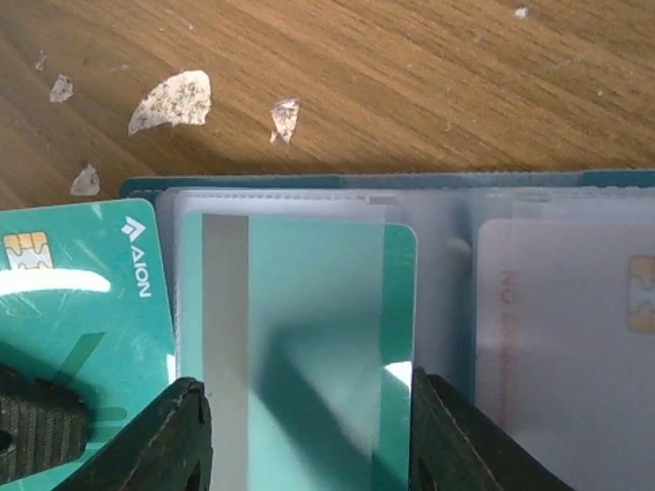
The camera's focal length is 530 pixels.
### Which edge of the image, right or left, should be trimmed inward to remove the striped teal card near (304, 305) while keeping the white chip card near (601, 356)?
left

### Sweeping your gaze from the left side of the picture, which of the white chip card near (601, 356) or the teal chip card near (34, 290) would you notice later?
the white chip card

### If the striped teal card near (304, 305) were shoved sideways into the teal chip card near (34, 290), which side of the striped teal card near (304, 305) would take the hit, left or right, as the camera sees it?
left

